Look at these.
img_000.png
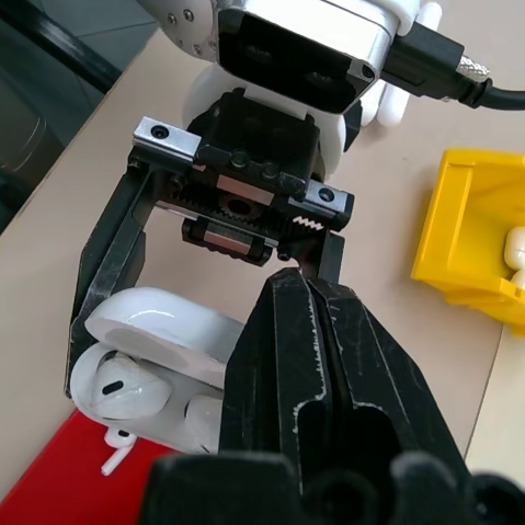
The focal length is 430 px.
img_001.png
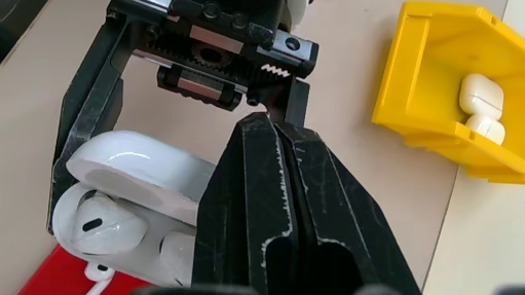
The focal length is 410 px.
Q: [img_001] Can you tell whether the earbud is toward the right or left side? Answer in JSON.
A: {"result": "left"}
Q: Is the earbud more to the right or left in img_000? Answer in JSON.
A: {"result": "left"}
